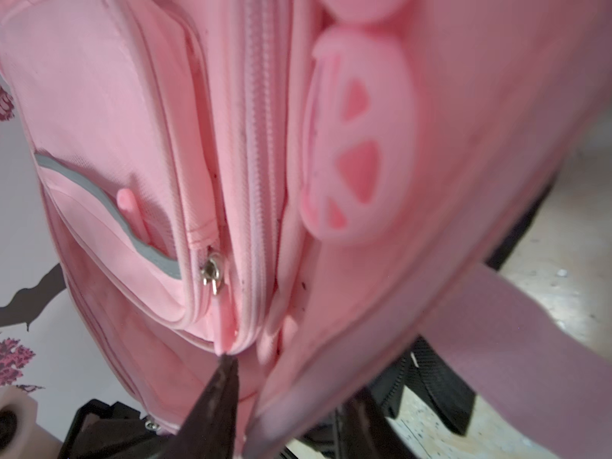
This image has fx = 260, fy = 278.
Question: How would you describe where the zipper slider at [211, 270] is, relative to the fingers, on all three gripper axes? Write numbers in words.
Answer: Four centimetres left; two centimetres up; three centimetres forward

